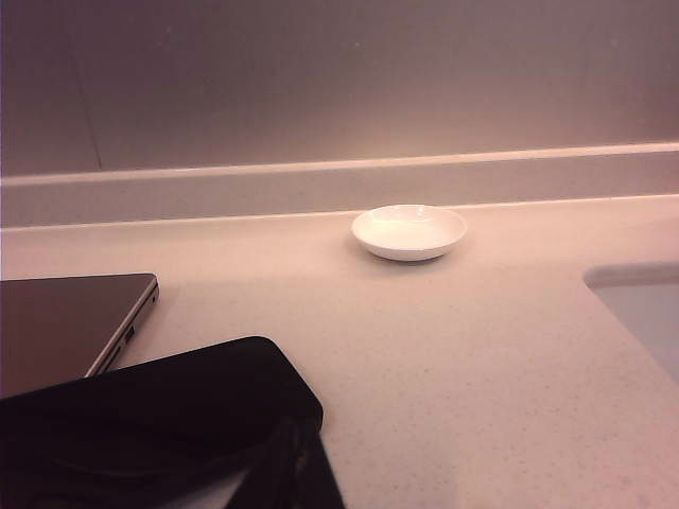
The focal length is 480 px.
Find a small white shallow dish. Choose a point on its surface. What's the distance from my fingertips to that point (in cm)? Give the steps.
Where the fingertips would meet: at (300, 440), depth ~ 9.6 cm
Small white shallow dish: at (408, 230), depth ~ 44.9 cm
Forward = object depth - fingertip depth = 44.9 - 9.6 = 35.3 cm
Right of the fingertips ~ 6.8 cm
Down from the fingertips ~ -5.8 cm
Total distance = sqrt(forward**2 + right**2 + down**2) = sqrt(35.3**2 + 6.8**2 + (-5.8)**2) = 36.4 cm
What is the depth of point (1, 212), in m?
0.516
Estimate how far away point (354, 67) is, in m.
0.471
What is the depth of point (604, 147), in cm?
50.8
